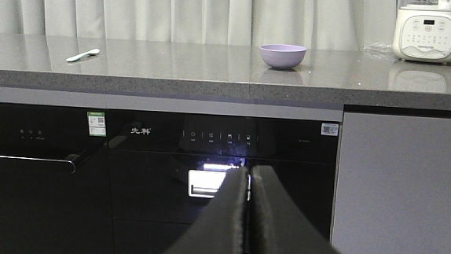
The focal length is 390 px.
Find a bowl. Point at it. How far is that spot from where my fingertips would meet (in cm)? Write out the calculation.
Where the fingertips would meet: at (251, 196), depth ≈ 12.0 cm
Bowl: at (281, 57), depth ≈ 104.8 cm
Forward = object depth − fingertip depth = 104.8 − 12.0 = 92.8 cm
Right of the fingertips ≈ 8.0 cm
Down from the fingertips ≈ -14.0 cm
Straight-line distance = √(forward² + right² + down²) = √(92.8² + 8.0² + (-14.0)²) = 94.2 cm
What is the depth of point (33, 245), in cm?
112.7
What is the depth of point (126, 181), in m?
1.046
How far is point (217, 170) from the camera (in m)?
1.014
